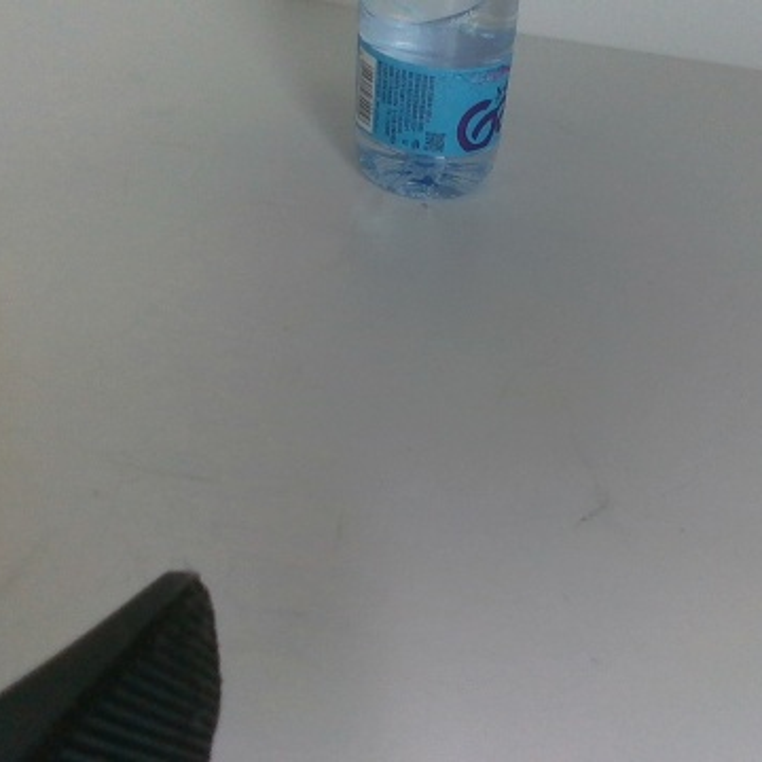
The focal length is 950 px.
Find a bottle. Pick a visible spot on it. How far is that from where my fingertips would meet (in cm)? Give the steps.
Where the fingertips would meet: pixel (506, 644), depth ≈ 11.9 cm
Bottle: pixel (434, 43), depth ≈ 37.6 cm
Ahead = object depth - fingertip depth = 37.6 - 11.9 = 25.7 cm
Right of the fingertips ≈ -1.2 cm
Down from the fingertips ≈ -16.6 cm
Straight-line distance = sqrt(ahead^2 + right^2 + down^2) = sqrt(25.7^2 + (-1.2)^2 + (-16.6)^2) = 30.6 cm
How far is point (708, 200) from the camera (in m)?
0.470
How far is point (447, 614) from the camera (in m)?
0.260
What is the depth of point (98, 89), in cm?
48.2
